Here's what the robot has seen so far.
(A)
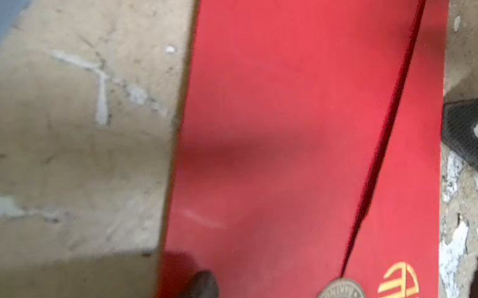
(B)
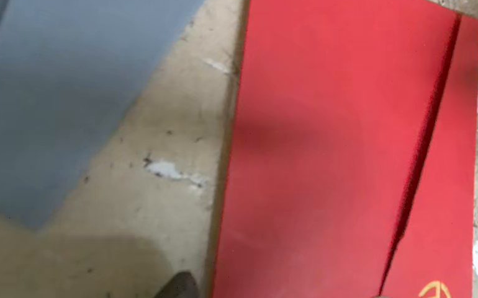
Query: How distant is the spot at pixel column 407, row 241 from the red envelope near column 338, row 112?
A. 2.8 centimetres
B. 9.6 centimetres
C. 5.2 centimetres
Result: C.
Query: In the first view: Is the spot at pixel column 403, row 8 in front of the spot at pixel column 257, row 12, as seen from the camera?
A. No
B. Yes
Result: A.
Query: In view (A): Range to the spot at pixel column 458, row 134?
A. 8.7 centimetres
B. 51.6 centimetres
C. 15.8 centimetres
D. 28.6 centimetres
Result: C.
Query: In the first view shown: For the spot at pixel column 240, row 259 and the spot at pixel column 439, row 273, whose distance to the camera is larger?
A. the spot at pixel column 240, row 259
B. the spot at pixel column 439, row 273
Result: B.
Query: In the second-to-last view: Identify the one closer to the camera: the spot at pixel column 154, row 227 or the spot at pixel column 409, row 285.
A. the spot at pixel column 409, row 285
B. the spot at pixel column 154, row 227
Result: B.
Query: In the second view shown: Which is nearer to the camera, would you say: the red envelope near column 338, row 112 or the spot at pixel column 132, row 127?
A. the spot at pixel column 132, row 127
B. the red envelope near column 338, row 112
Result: A.
